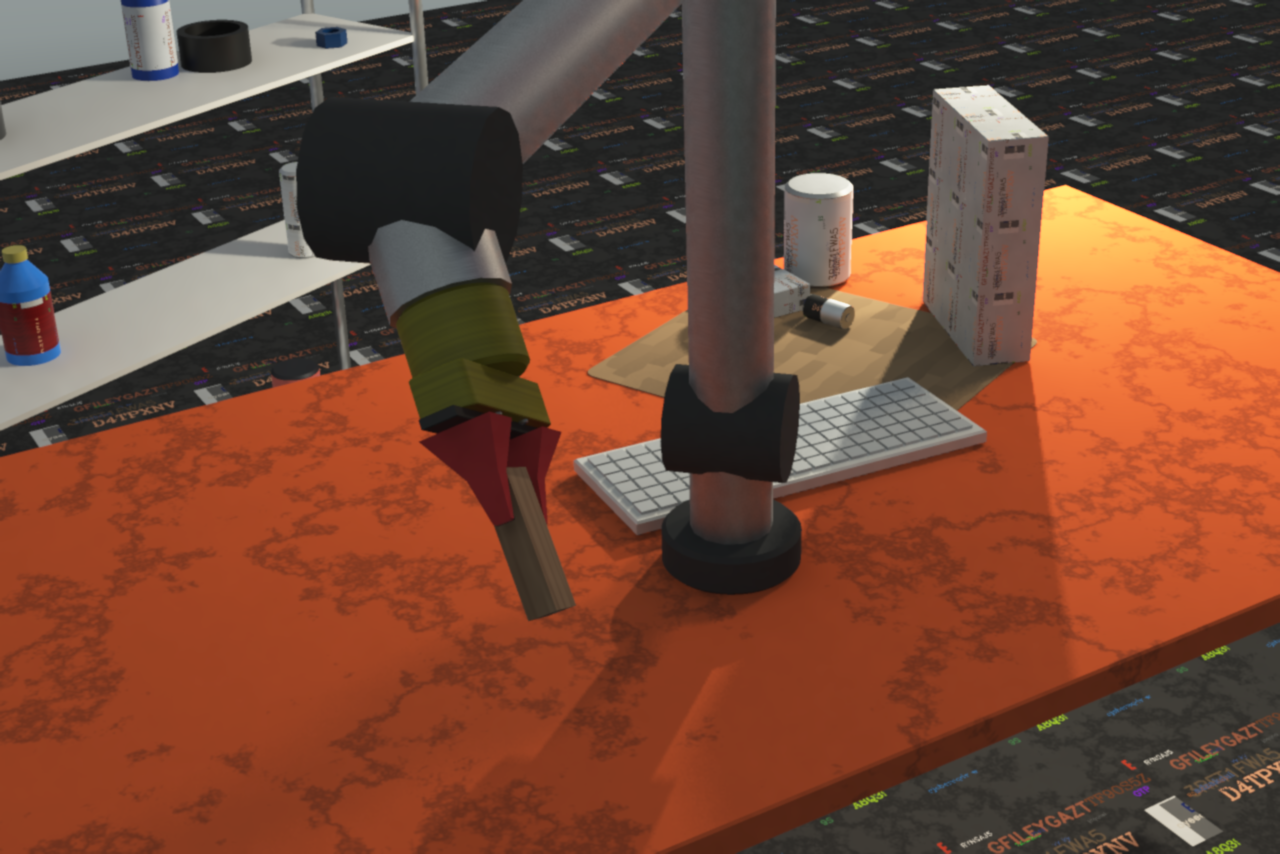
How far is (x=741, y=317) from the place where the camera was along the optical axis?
139.5 centimetres

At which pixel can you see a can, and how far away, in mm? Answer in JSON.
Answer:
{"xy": [818, 229], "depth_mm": 2001}

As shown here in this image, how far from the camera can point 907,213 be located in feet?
15.00

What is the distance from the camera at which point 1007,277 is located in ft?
5.95

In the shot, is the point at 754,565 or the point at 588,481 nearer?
the point at 754,565

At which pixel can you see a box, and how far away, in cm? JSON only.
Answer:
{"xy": [984, 223], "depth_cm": 178.2}

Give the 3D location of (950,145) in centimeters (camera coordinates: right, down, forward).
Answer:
(31.1, -28.2, 185.4)

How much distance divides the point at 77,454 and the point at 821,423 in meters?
0.69

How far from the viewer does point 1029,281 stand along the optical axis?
1.82 meters

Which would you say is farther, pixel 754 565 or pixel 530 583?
pixel 754 565

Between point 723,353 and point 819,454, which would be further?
point 819,454

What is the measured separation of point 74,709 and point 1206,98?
462.5 cm

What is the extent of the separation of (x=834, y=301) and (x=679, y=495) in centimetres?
42.8

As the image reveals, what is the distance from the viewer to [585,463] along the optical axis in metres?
1.66

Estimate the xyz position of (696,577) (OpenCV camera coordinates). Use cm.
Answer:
(4.5, 12.1, 148.5)

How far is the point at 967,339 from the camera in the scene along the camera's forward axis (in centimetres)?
186.0

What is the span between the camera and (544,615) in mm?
929

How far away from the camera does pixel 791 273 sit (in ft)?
6.70

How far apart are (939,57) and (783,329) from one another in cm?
405.3
